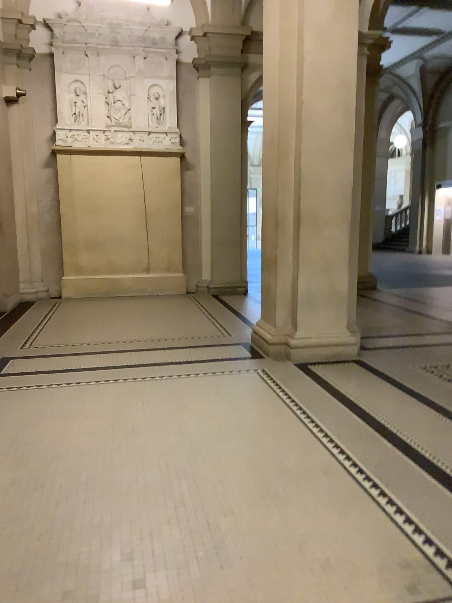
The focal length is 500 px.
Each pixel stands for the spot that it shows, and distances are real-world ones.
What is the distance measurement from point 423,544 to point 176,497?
1.18 metres

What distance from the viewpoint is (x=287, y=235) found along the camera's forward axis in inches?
187

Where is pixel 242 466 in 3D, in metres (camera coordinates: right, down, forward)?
(0.09, 0.95, 2.87)

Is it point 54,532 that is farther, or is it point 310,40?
point 310,40

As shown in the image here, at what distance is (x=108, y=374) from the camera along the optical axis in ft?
14.9

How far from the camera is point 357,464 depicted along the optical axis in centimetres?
288

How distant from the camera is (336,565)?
205 centimetres

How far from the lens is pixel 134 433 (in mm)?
3311

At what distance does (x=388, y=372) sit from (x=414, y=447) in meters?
1.58

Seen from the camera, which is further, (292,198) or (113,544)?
(292,198)

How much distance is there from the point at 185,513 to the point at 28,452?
1.20m

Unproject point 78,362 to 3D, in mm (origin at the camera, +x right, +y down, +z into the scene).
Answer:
(-1426, 602, 4785)

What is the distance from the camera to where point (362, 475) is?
274cm

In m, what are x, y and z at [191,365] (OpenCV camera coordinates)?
(-0.35, 0.63, 4.85)

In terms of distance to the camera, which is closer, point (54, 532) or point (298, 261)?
point (54, 532)

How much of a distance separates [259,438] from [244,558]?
3.81ft

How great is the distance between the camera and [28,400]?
3.93m

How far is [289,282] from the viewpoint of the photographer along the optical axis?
16.0ft

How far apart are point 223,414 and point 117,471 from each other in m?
1.02

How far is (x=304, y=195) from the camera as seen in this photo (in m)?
4.83

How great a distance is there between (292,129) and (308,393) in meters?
2.43
